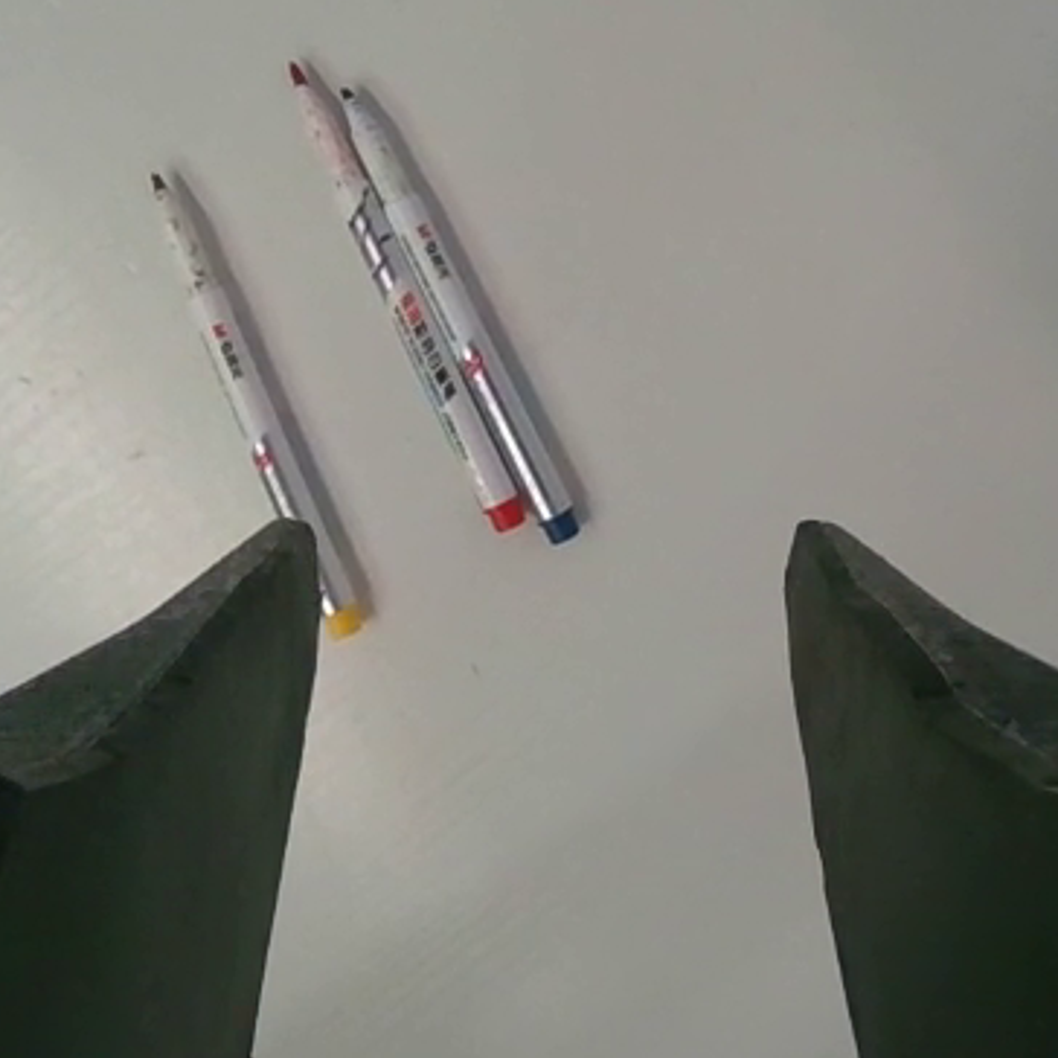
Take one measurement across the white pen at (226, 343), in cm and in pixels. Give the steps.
Actual size ≈ 13.3 cm
Endpoints: (154, 174), (351, 634)
Apparent size = sqrt((351 - 154)^2 + (634 - 174)^2) = 500 px
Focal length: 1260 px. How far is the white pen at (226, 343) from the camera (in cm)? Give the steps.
Distance from the camera = focal length * actual size / apparent size = 1260 * 13.3 / 500 = 33.5 cm
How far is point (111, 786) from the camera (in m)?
0.078
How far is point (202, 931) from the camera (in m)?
0.098
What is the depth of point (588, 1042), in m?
0.356
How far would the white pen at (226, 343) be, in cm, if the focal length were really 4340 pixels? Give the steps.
Distance from the camera = focal length * actual size / apparent size = 4340 * 13.3 / 500 = 115.4 cm
